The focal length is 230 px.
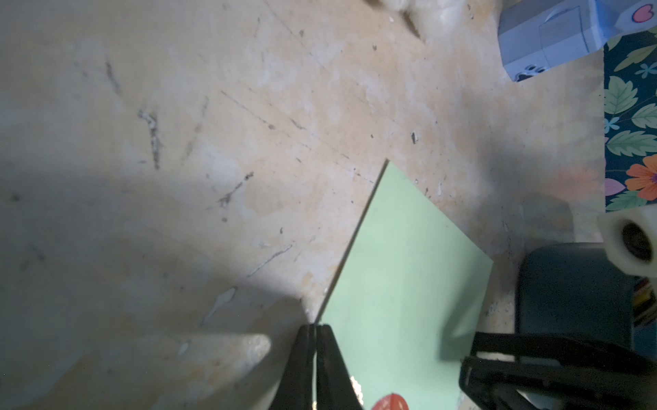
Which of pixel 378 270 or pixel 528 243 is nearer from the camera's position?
pixel 378 270

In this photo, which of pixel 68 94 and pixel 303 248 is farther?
pixel 303 248

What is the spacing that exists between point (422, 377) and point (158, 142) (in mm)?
172

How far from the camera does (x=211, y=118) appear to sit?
0.259ft

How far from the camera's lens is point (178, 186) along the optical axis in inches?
2.90

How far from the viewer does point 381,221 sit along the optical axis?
12.0 cm

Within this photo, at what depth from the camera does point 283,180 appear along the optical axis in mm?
92

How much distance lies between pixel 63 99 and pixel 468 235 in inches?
8.42

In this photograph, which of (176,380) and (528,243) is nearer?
(176,380)

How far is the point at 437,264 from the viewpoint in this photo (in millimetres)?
146

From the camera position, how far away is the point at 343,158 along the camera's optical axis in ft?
0.355

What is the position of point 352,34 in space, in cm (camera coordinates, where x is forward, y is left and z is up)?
(11.2, -1.7, 7.9)

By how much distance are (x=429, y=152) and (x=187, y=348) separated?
15.2 centimetres

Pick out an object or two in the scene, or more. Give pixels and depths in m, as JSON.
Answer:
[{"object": "tabletop", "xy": [178, 141], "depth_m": 0.074}]

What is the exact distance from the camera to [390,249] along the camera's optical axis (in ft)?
0.404

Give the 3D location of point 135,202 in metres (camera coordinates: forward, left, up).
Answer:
(0.068, 0.054, 0.001)

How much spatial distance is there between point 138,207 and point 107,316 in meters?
0.030

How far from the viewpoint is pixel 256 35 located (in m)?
0.087
